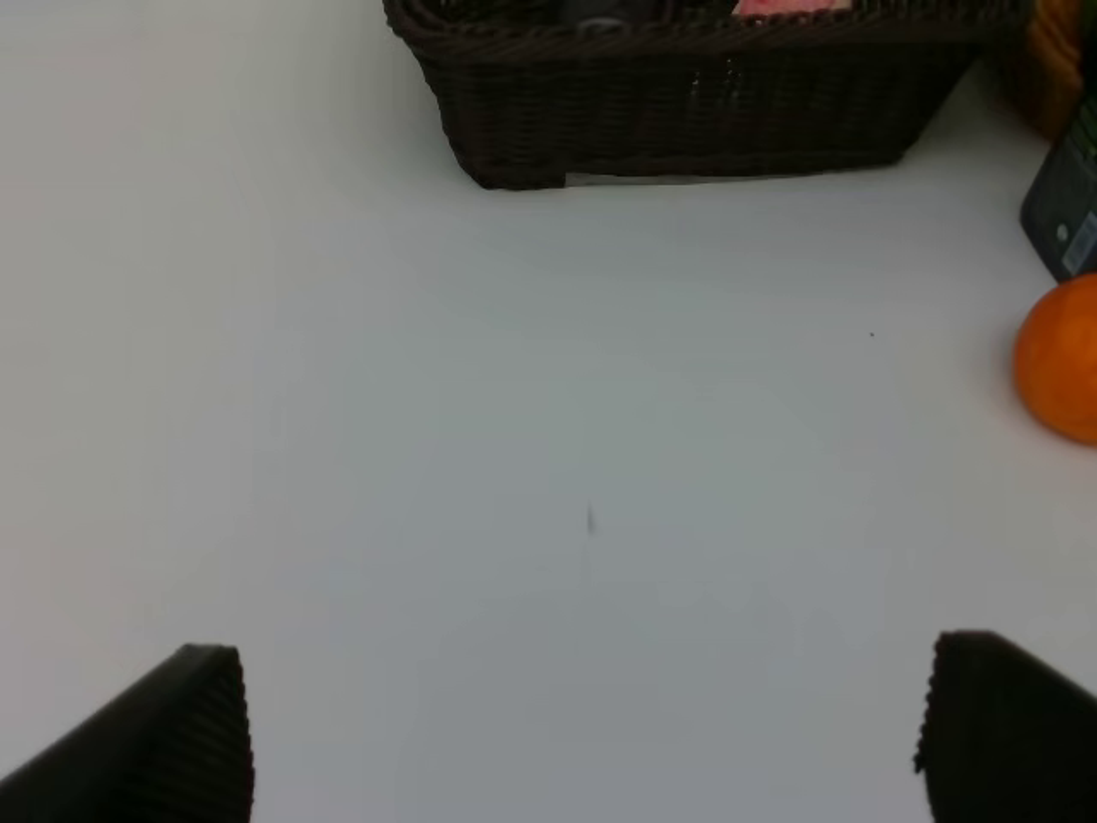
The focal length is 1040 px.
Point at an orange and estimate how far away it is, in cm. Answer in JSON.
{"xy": [1056, 338], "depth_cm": 44.7}
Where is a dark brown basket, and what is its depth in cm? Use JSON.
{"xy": [713, 93], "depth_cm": 49.5}
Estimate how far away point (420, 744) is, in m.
0.37
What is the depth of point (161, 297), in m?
0.49
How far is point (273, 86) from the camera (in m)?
0.58
